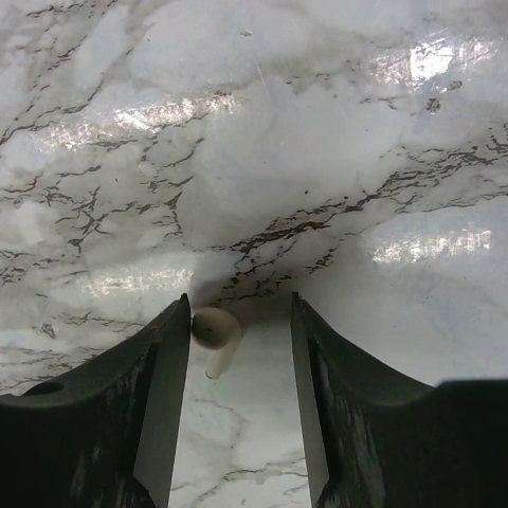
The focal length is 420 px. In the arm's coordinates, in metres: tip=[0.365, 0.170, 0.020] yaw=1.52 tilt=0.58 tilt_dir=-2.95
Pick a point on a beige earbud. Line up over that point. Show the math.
Beige earbud: at (217, 332)
Spot straight below the gripper: (242, 304)
Error right in the image ~ -0.009 m
Error up in the image ~ -0.008 m
Image right, in the arm's axes = (cos(yaw), sin(yaw)) = (cos(1.52), sin(1.52)) = (0.051, 0.999)
Image up, in the arm's axes = (-sin(yaw), cos(yaw)) = (-0.999, 0.051)
Move = error right * image right + error up * image up = -0.009 * (0.051, 0.999) + (-0.008) * (-0.999, 0.051) = (0.008, -0.009) m
Target = tip + move = (0.365, 0.170) + (0.008, -0.009) = (0.373, 0.161) m
Length of the move = sqrt(0.008**2 + (-0.009)**2) = 0.012 m
Lined up already (within 0.02 m)? 0.012 < 0.02, so yes
